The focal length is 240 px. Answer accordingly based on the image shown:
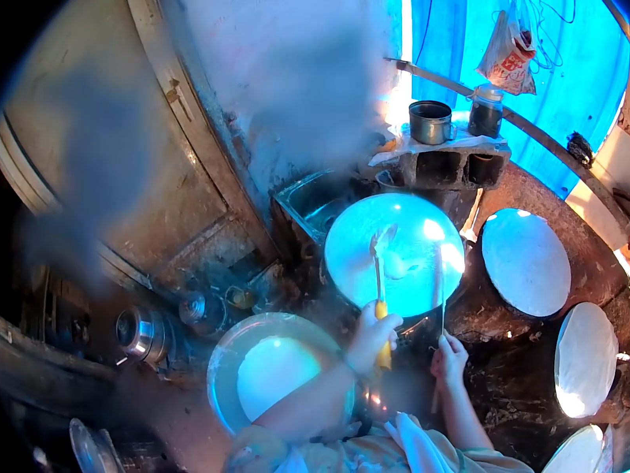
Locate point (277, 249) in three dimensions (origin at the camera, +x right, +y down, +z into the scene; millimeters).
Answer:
(-210, 70, 1353)

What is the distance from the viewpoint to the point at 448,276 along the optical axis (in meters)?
0.501

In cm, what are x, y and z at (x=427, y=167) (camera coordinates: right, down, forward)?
(37.7, -24.0, 74.2)

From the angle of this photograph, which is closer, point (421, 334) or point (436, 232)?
point (436, 232)

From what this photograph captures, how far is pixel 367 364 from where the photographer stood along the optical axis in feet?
1.034

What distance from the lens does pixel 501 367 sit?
0.635m

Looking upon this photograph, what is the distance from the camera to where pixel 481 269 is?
571 mm

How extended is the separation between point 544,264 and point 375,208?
21.79 inches

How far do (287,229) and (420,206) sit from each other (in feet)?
2.597

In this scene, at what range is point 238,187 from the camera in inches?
40.51

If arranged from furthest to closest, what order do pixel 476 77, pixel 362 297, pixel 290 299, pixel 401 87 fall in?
pixel 290 299, pixel 401 87, pixel 476 77, pixel 362 297

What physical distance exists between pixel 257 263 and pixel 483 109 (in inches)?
54.99

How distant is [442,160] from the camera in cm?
74.6

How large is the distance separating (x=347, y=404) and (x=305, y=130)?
3.333 ft

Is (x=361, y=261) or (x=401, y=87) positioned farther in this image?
(x=401, y=87)

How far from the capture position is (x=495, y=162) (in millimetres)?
673

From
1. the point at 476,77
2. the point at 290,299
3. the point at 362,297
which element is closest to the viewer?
the point at 362,297

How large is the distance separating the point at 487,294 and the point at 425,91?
3.014 ft

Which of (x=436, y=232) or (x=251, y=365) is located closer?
(x=436, y=232)

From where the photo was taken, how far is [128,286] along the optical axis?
96.0cm

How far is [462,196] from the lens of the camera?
77.2cm

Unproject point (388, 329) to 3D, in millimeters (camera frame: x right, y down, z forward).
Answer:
(107, 138, 328)

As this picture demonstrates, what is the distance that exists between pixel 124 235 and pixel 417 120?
116.5 cm
